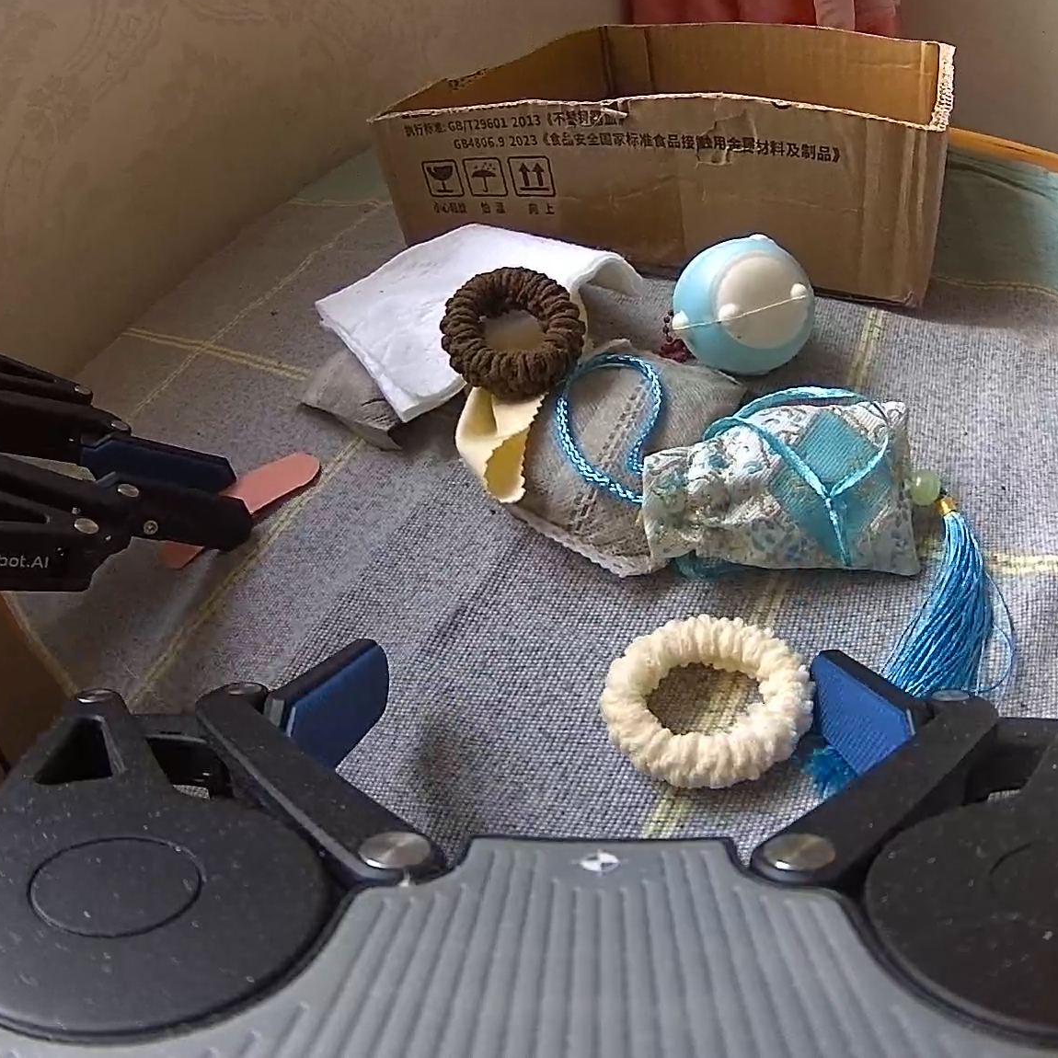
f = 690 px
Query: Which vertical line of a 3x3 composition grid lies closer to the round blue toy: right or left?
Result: Right.
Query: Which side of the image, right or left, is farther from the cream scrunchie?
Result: Left.
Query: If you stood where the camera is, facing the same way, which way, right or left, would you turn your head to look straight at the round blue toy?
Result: Right.
